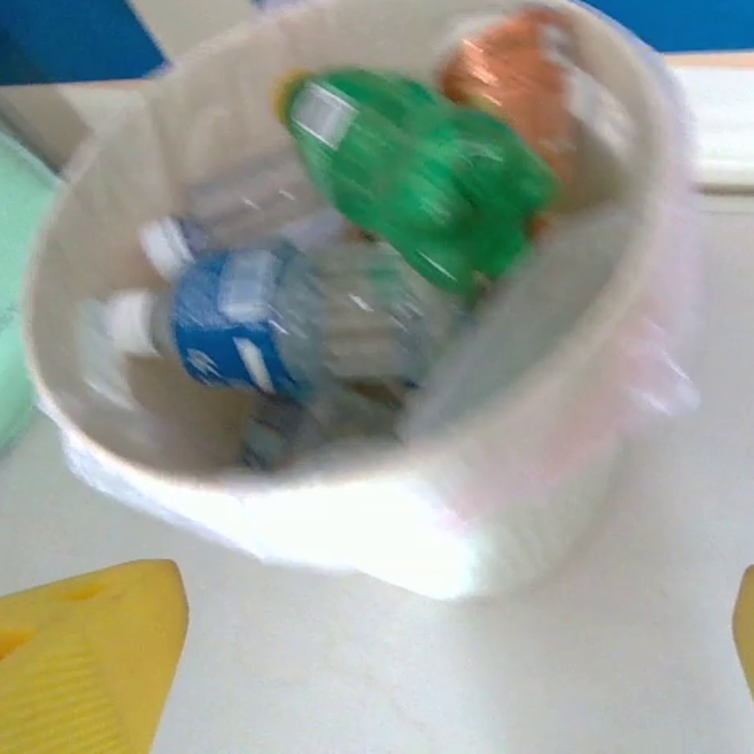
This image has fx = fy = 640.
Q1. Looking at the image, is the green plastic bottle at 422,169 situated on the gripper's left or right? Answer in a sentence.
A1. Compared with the jaws, the green plastic bottle at 422,169 is off to the left.

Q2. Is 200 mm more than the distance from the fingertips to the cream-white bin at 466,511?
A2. Yes.

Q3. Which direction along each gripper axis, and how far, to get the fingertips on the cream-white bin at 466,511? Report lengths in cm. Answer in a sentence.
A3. Move 0.1 cm to the right, 5.8 cm down and 8.9 cm forward.

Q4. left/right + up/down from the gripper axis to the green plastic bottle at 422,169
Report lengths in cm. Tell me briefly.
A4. It's 1.3 cm to the left and 3.7 cm up.

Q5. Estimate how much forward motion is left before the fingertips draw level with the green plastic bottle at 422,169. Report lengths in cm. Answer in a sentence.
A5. The approach-axis offset between the TCP and the green plastic bottle at 422,169 is 14.5 cm.

